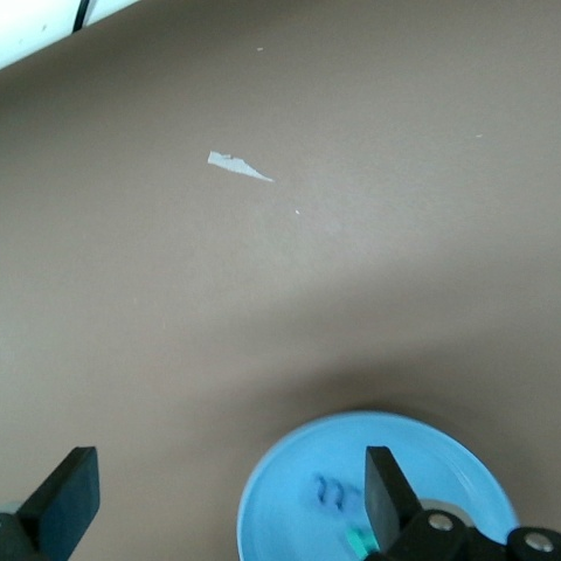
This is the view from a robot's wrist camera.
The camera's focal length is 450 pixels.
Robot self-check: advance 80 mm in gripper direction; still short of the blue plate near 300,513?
yes

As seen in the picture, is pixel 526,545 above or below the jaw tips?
In the picture, pixel 526,545 is below the jaw tips.

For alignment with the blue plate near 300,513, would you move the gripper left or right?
That's right.

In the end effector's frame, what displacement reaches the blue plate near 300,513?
It's 40 mm to the right, 128 mm down and 171 mm forward.

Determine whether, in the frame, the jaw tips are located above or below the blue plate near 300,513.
In the frame, the jaw tips are above the blue plate near 300,513.

